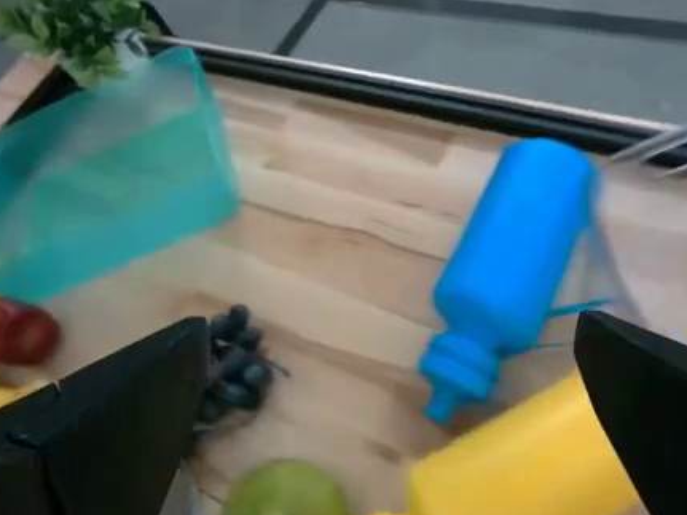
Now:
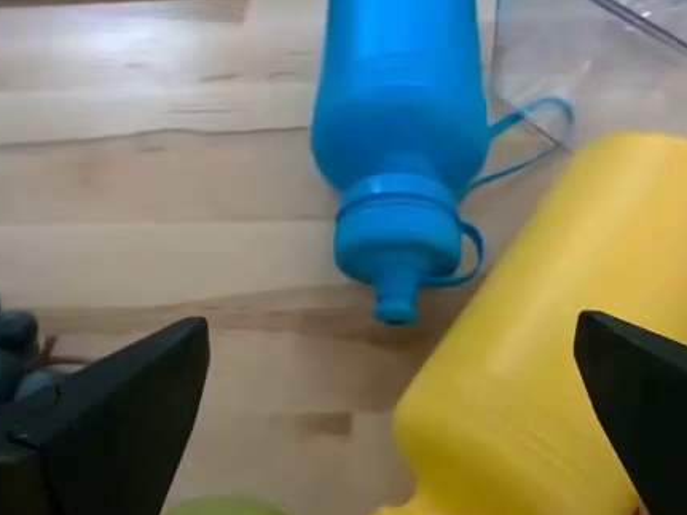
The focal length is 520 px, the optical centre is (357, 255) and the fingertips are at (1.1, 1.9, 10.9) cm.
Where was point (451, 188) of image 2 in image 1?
[497, 356]
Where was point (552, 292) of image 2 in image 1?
[499, 451]
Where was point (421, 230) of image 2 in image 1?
[460, 378]
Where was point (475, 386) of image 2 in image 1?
[442, 478]
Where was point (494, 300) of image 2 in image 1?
[478, 437]
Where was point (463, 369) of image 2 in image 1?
[441, 466]
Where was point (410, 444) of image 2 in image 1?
[409, 489]
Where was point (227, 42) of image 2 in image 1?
[423, 177]
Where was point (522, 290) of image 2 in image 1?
[492, 440]
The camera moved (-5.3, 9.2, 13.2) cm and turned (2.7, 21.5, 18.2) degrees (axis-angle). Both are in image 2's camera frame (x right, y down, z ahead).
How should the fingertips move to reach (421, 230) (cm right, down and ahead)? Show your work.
In image 1: (460, 378)
Lens distortion: small
With the camera's turn undone = (460, 378) rotated by (-2.7, -21.5, -18.2) degrees = (303, 394)
Disparity in y = 394 - 230 = 164 px
Pixels from centre = 394 - 255 = 139 px
Depth = (focal length · move down - pixels from centre · move ahead) / disparity = (520 · 9.2 - 139 · 13.2) / 164 = (4784 - 1834.8) / 164 = 2949.2 / 164 = 18.0 cm
Right of the camera = (x - centre x) · depth / focal length = (421 - 357) · 18.0 / 520 = 2.2 cm
Down from the camera = (y - centre y) · depth / focal length = (230 - 255) · 18.0 / 520 = -0.9 cm
Offset = (right, down, depth) - fingertips = (2.2, -0.9, 18.0) - (1.1, 1.9, 10.9) = (1.1, -2.8, 7.1) cm
Is that point where the fingertips would close? no
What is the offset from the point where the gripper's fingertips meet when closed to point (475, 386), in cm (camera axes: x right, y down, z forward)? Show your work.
In image 1: (442, 478)
Lens distortion: small
With the camera's turn undone = (442, 478) rotated by (-2.7, -21.5, -18.2) degrees = (318, 496)
Disparity in x = 318 - 475 = -157 px
Pixels from centre = 318 - 357 = -39 px
Depth = (focal length · move right - pixels from centre · move ahead) / disparity = (520 · (-5.3) - (-39) · 13.2) / (-157) = (-2756 - (-514.8)) / (-157) = -2241.2 / (-157) = 14.3 cm
Right of the camera = (x - centre x) · depth / focal length = (475 - 357) · 14.3 / 520 = 3.2 cm
Down from the camera = (y - centre y) · depth / focal length = (386 - 255) · 14.3 / 520 = 3.6 cm
Offset = (right, down, depth) - fingertips = (3.2, 3.6, 14.3) - (1.1, 1.9, 10.9) = (2.1, 1.7, 3.4) cm
Is that point where the fingertips would close? no
